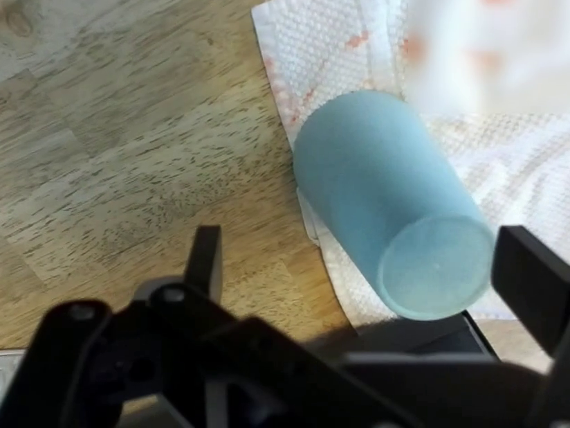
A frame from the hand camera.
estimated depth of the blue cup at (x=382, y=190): 22.5 centimetres
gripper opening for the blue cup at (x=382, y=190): 6.4 centimetres
